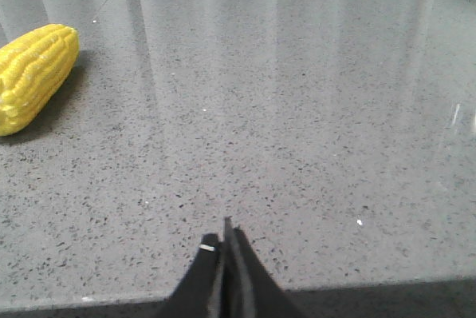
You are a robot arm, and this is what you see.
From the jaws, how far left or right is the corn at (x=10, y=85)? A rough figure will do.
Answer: 6 inches to the left
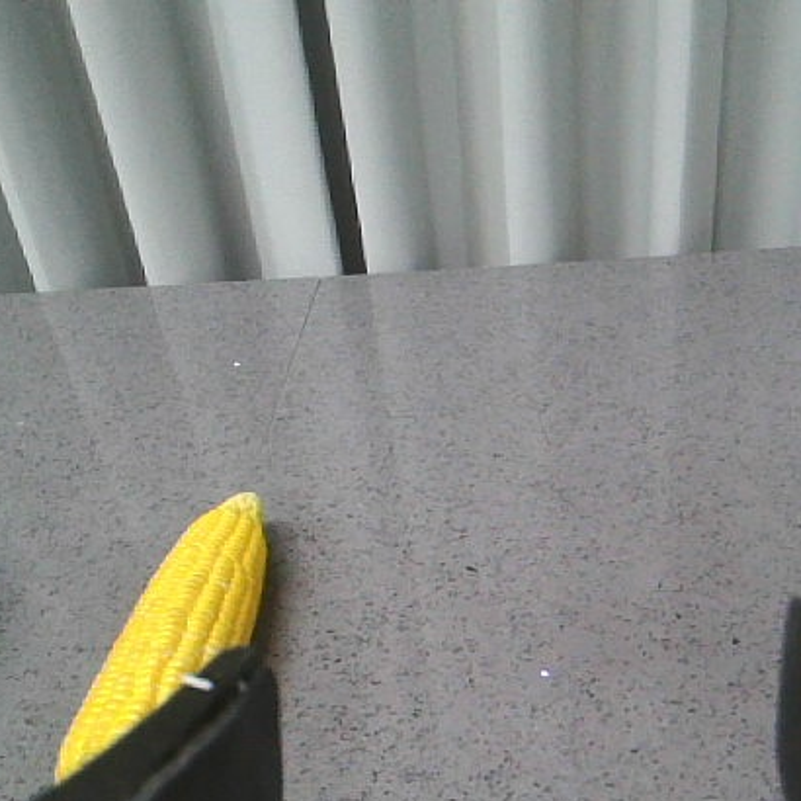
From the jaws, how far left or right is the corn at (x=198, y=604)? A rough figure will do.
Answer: 5 inches to the left
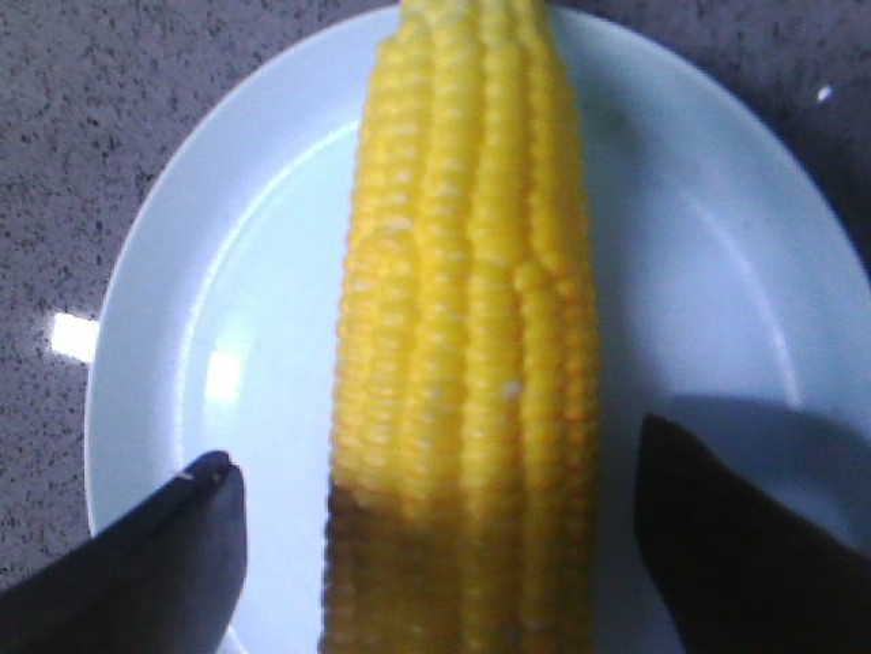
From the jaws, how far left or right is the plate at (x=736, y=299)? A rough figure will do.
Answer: 2 inches to the right
